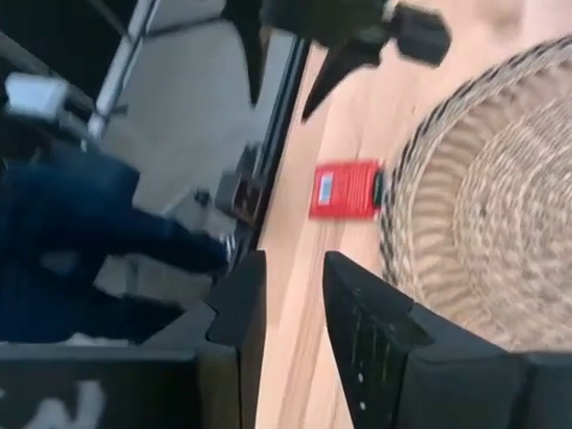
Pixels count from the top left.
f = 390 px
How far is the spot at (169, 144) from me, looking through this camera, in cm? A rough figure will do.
Roughly 181 cm
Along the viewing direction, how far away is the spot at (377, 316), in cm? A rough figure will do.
Roughly 7 cm
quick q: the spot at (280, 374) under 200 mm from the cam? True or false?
False
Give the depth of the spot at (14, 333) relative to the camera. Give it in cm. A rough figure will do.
Roughly 72 cm
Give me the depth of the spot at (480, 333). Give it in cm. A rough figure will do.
Roughly 32 cm
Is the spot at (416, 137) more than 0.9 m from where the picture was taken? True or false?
False
